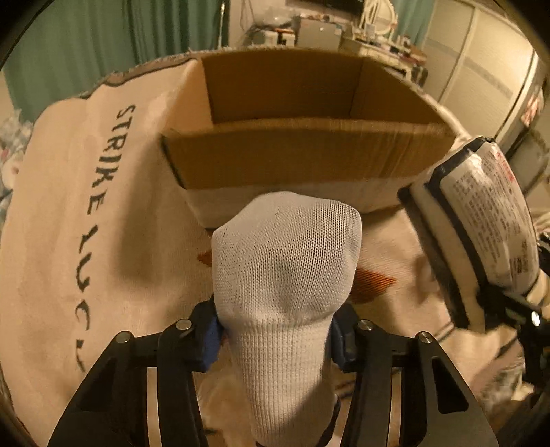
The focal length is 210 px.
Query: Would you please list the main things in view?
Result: There is a brown cardboard box, a beige cloth with dark lettering, black grippers with white textured coverings, and a green curtain in the background.
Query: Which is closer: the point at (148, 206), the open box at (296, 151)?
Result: The open box at (296, 151)
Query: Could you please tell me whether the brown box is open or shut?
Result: Open at the top
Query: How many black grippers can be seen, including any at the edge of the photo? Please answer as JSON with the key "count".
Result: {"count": 2}
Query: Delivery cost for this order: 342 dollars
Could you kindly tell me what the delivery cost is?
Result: The delivery cost is 342 dollars.
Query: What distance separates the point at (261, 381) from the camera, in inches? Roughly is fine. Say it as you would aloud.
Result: Three inches
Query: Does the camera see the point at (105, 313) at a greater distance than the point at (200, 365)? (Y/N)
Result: Y
